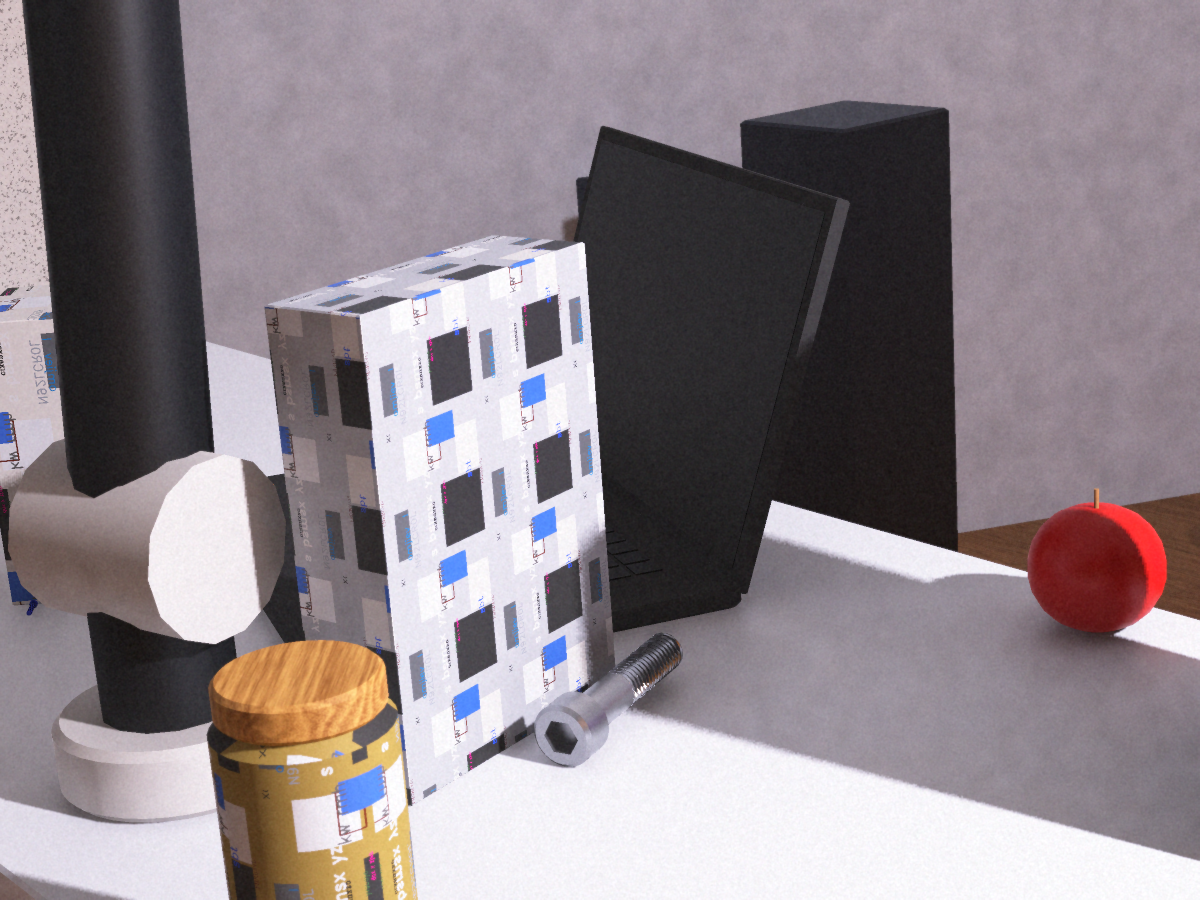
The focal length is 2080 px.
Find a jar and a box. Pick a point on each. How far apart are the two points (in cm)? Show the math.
Jar: pixel (310, 776), depth ≈ 72.0 cm
Box: pixel (450, 488), depth ≈ 93.1 cm
Gap in the image plane ≈ 10.1 cm
Depth gap = 93.1 − 72.0 = 21.1 cm
Straight-line distance = √(gap in the image plane² + depth gap²) = √(10.1² + 21.1²) = 23.4 cm
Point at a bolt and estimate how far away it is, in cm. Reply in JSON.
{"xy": [603, 702], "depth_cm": 97.8}
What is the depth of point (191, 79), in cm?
319.2
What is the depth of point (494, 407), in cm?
94.9
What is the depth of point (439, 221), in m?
3.358
